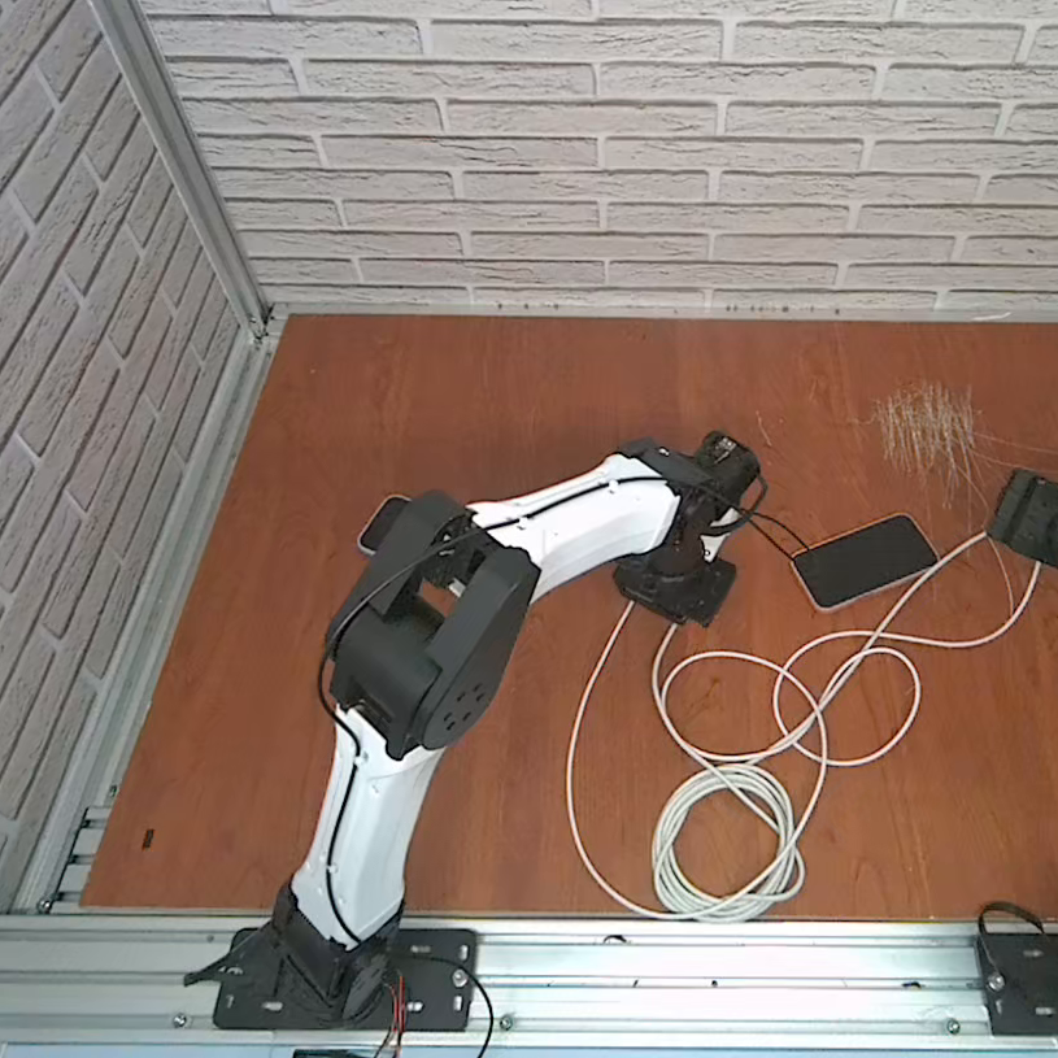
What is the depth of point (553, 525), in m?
0.597
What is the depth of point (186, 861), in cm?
81.5
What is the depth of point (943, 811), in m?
0.846
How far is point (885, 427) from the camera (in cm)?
111.9
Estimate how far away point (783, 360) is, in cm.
118.4
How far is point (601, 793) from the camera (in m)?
0.853
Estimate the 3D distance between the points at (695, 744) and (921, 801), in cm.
21.0
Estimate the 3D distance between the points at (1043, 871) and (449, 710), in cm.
58.2
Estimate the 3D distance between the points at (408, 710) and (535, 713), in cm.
39.1
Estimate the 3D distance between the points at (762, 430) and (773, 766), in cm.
39.3
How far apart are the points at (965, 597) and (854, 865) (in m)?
0.298
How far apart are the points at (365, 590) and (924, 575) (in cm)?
62.3
